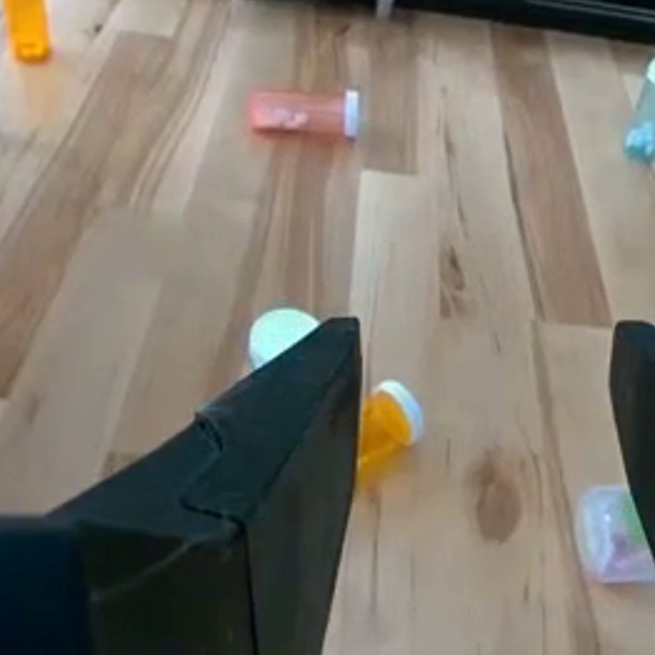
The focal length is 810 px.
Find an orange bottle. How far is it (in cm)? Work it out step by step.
Position in the image: (318, 113)
Edges: (248, 115), (358, 115)
Size in pixels = 358 - 248 = 110 px
Actual size ~ 6.5 cm
Distance from the camera = focal length * actual size / size in pixels = 810 * 6.5 / 110 = 47.9 cm
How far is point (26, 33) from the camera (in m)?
0.484
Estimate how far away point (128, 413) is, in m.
0.328
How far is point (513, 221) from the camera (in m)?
0.459
